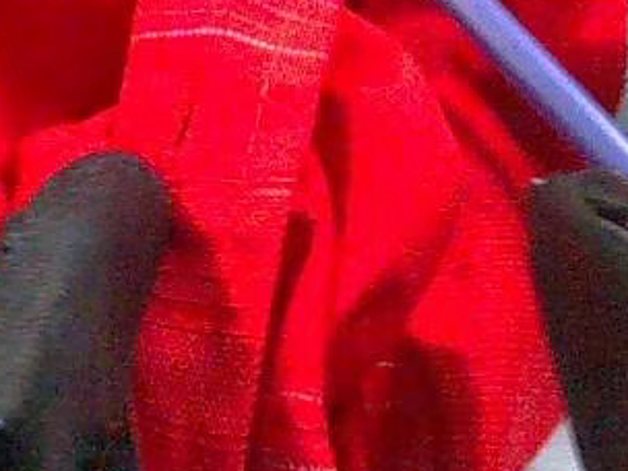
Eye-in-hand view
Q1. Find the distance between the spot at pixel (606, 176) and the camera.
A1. 9.3 centimetres or so.

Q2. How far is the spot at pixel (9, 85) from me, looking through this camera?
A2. The spot at pixel (9, 85) sits about 12.0 centimetres away.

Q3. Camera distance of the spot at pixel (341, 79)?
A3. Roughly 12.2 centimetres from the viewpoint.

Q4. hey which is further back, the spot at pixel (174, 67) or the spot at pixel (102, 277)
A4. The more distant is the spot at pixel (174, 67).

